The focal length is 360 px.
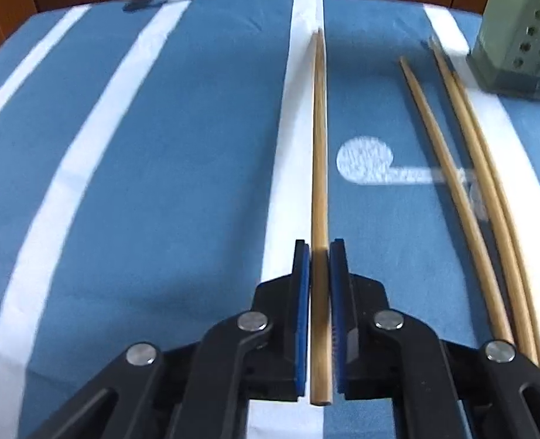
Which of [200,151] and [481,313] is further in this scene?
[200,151]

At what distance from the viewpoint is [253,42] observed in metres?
0.260

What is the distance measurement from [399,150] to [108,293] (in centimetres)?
17.2

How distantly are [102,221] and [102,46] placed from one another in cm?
19.1

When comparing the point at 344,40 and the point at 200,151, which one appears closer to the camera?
the point at 200,151

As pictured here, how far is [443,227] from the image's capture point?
166mm

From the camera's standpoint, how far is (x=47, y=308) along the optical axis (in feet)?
0.488

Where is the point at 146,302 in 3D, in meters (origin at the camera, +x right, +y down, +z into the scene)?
(-0.056, 0.038, 0.153)

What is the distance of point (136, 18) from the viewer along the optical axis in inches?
11.64

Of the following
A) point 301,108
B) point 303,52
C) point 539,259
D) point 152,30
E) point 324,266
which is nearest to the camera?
point 324,266

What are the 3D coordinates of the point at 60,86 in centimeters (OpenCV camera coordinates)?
(-17.5, -9.8, 24.2)

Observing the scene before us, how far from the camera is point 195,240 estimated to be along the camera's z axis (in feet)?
0.553

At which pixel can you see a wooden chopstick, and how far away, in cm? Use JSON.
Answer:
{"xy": [318, 156], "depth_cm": 15.6}

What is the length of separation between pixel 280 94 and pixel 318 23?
0.351ft

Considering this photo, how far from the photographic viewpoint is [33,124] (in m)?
0.219

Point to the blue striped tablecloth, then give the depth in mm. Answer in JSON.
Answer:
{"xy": [115, 162], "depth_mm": 196}

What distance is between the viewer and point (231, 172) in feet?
0.624

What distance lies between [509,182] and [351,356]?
0.551 feet

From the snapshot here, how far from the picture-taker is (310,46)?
0.255 metres
